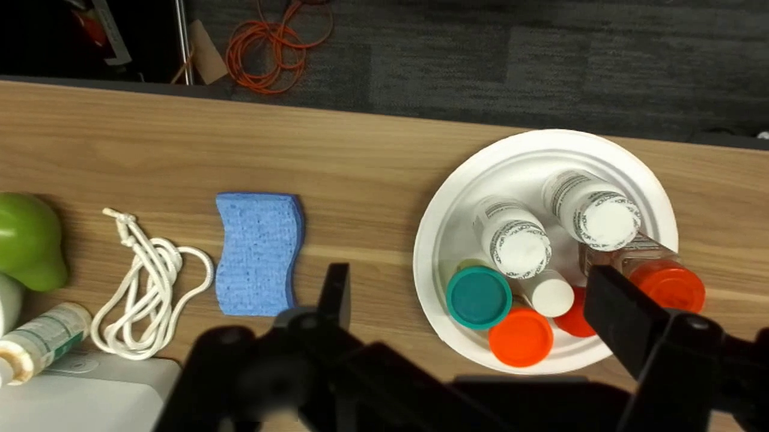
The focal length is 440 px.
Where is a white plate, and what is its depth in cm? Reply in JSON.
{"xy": [508, 168], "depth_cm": 36.2}
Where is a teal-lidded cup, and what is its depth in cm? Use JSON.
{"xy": [479, 294], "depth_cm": 34.7}
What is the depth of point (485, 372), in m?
0.42
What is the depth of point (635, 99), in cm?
135.8
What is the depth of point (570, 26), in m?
1.32
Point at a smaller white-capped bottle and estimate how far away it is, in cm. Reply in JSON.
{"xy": [508, 228], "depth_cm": 30.0}
